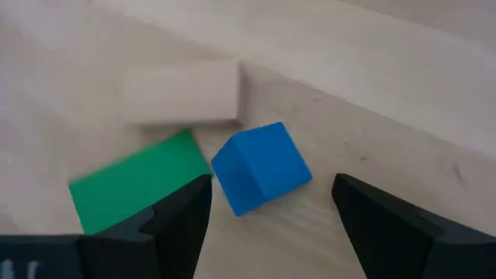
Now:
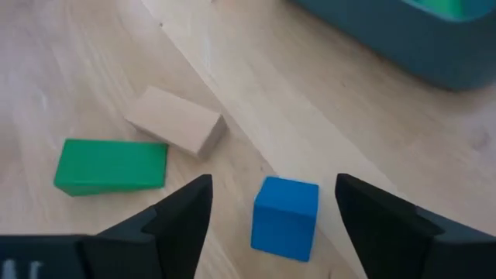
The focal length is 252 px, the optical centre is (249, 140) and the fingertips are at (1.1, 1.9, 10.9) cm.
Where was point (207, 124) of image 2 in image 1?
[229, 81]
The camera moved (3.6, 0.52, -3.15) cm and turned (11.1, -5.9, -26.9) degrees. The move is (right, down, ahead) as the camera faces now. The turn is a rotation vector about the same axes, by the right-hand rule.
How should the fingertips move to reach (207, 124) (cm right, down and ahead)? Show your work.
Match in image 1: (229, 81)
Lens distortion: small
Without the rotation = (229, 81) rotated by (-11.1, 5.9, 26.9) degrees = (271, 132)
Shift in x = 271 − 207 = 64 px
Pixels from centre = 271 − 249 = 22 px
Depth = (focal length × move right − pixels from centre × move ahead) ÷ shift = (252 × 3.6 − 22 × (-3.15)) ÷ 64 = (907.2 − (-69.3)) ÷ 64 = 976.5 ÷ 64 = 15.3 cm
Right of the camera = (x − centre x) × depth ÷ focal length = (207 − 249) × 15.3 ÷ 252 = -2.6 cm
Down from the camera = (y − centre y) × depth ÷ focal length = (124 − 140) × 15.3 ÷ 252 = -1.0 cm
From the fingertips = (right, down, depth) − fingertips = (-2.6, -1.0, 15.3) − (1.1, 1.9, 10.9) = (-3.7, -2.9, 4.4) cm
Between the fingers? no
